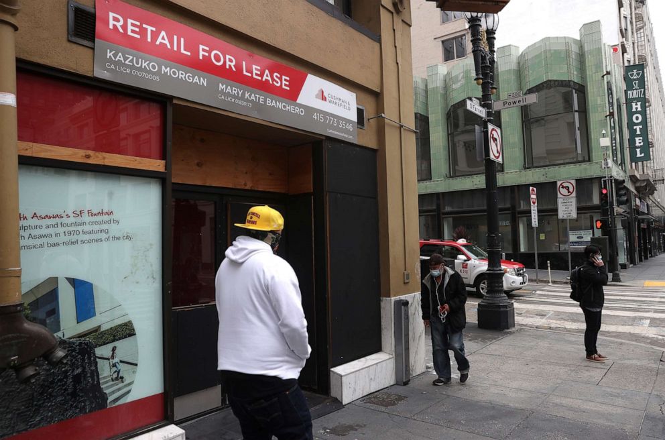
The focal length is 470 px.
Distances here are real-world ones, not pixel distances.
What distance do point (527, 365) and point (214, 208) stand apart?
517 cm

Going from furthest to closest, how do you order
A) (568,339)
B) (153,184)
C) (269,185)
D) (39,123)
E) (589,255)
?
(568,339) > (589,255) > (269,185) > (153,184) > (39,123)

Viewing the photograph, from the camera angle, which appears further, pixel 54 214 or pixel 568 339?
pixel 568 339

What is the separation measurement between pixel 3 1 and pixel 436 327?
18.0 ft

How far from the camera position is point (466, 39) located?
98.7 ft

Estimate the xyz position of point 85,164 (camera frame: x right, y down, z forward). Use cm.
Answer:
(-176, -39, 333)

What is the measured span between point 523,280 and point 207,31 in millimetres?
13089

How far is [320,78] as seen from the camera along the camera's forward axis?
553cm

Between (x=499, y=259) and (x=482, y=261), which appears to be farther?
(x=482, y=261)

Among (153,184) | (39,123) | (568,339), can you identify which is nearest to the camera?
(39,123)

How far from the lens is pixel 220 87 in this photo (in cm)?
435

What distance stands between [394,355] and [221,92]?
3902mm

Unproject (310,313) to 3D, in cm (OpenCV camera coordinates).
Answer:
(-26, 114, 568)

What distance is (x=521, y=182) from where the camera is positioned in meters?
24.6

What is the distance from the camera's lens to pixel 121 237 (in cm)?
359

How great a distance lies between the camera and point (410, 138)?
22.4ft

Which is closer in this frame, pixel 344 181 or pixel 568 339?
pixel 344 181

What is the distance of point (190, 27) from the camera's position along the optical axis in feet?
13.5

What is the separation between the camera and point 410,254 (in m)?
6.61

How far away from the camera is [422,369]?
6695mm

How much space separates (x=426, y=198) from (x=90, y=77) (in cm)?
2585

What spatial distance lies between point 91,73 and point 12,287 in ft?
5.45

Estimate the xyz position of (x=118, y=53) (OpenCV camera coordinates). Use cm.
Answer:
(-163, -127, 357)
